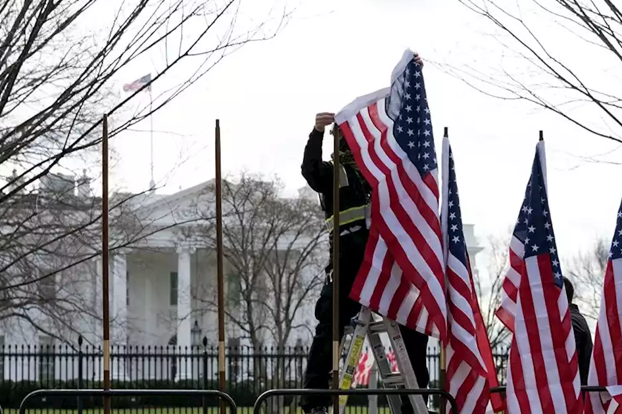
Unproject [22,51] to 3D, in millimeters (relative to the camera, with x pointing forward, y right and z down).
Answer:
(10256, -2518, -1355)

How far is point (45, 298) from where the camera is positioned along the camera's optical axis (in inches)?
1067

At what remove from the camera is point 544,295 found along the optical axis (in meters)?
7.26

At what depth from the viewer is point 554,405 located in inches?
280

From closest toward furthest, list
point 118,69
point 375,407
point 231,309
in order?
point 118,69 → point 375,407 → point 231,309

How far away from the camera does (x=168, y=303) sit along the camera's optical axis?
67075mm

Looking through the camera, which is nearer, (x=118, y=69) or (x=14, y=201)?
(x=118, y=69)

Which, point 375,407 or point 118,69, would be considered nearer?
point 118,69

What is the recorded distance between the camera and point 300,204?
3249cm

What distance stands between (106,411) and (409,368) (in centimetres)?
172

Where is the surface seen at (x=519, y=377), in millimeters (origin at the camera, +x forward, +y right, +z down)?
(7156, 1284, 1052)

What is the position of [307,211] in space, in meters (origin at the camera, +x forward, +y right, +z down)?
(32.70, -0.10, 0.14)

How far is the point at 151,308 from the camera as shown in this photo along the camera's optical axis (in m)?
65.8

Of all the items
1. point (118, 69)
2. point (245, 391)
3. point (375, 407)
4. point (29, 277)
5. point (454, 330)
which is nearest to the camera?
point (454, 330)

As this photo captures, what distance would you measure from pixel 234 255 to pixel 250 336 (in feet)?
8.01

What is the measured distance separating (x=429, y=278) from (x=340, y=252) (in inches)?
28.2

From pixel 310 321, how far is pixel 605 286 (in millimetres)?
38845

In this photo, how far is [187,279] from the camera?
58.5m

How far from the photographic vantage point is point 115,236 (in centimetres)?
2552

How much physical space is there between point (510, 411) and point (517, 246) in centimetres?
106

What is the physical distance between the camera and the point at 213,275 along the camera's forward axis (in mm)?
53893

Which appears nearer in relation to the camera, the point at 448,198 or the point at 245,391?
the point at 448,198

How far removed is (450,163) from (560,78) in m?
4.12
